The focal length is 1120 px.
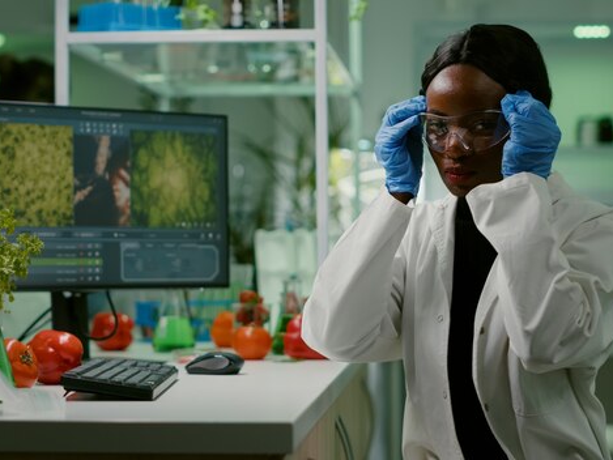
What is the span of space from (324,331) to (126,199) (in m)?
0.70

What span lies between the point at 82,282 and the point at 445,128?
2.97 ft

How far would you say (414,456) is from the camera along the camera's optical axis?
195 centimetres

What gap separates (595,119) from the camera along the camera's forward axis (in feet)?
17.7

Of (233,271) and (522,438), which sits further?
(233,271)

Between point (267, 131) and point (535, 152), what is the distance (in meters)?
3.79

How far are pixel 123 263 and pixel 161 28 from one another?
26.3 inches

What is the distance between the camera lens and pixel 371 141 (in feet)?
16.8

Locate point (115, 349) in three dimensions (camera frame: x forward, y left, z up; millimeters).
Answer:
(2668, 456, -286)

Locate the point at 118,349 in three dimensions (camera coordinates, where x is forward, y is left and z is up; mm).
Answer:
(2669, 450, -286)

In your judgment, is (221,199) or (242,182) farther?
(242,182)

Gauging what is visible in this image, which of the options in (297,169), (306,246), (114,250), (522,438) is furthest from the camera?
(297,169)

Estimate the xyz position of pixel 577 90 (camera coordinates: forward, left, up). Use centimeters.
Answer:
(555, -134, 69)

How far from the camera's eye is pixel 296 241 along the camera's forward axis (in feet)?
9.51

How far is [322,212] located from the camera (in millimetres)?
2584

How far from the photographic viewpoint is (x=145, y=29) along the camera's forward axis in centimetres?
272

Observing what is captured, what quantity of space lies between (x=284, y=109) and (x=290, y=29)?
2976 mm

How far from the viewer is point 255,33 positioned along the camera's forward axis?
8.68 ft

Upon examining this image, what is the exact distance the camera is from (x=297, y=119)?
5535mm

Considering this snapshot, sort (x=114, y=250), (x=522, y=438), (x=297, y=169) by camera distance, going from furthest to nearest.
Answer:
(x=297, y=169) > (x=114, y=250) > (x=522, y=438)

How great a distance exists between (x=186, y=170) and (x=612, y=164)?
3.55 meters

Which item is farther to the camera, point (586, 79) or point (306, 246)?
point (586, 79)

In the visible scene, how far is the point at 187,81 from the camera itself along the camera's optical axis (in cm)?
331
